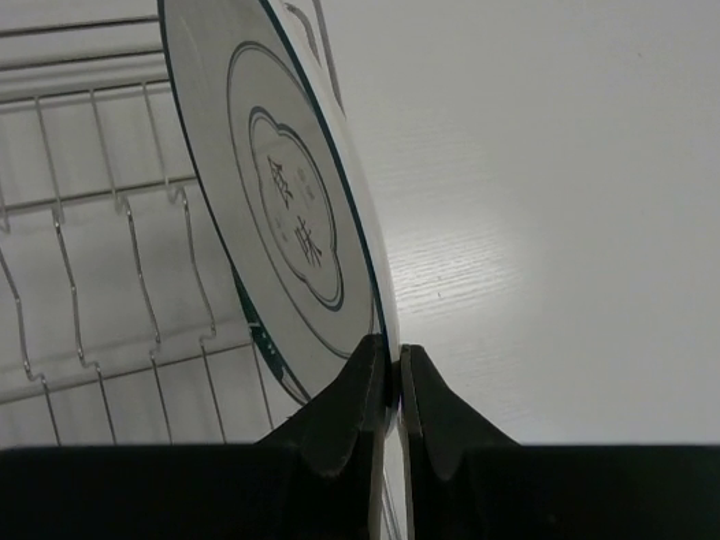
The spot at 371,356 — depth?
Approximately 12.8 centimetres
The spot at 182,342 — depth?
Approximately 35.4 centimetres
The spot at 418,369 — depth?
Approximately 11.8 centimetres
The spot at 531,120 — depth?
Approximately 39.9 centimetres
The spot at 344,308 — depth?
Approximately 16.9 centimetres
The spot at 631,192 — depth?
Approximately 41.0 centimetres
